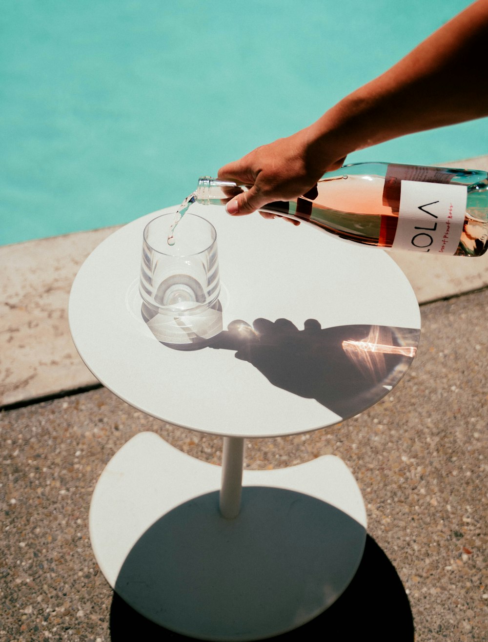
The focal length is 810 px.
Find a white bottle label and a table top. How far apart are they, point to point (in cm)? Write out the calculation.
White bottle label: pixel (430, 217), depth ~ 81.4 cm
Table top: pixel (267, 338), depth ~ 90.9 cm
Offset in the image plane ~ 20.4 cm
Depth offset = 90.9 - 81.4 = 9.5 cm
Distance = sqrt(offset in the image plane**2 + depth offset**2) = sqrt(20.4**2 + 9.5**2) = 22.5 cm
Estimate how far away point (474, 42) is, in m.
0.71
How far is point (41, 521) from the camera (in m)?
1.20
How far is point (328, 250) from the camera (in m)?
1.03
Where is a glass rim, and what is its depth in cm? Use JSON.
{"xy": [170, 246], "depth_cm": 97.4}
